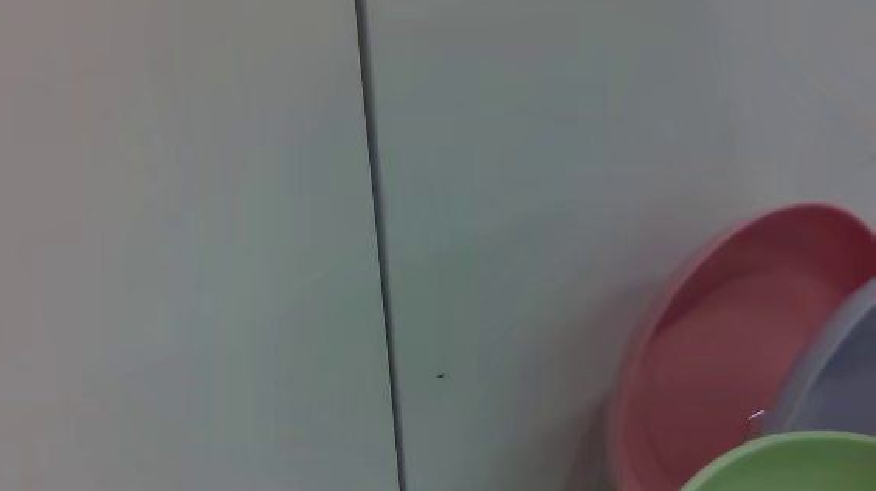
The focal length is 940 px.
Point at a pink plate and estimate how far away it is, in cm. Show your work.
Position in the image: (706, 367)
Edge pixels: (614, 477), (831, 206)
Apparent size = √((831 − 614)² + (477 − 206)²) = 347 px
Physical size ≈ 16.5 cm
Depth = focal length × physical size / apparent size = 940 × 16.5 / 347 = 44.7 cm
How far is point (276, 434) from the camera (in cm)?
40.1
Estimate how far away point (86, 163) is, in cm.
31.5
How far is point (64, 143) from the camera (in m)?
0.309
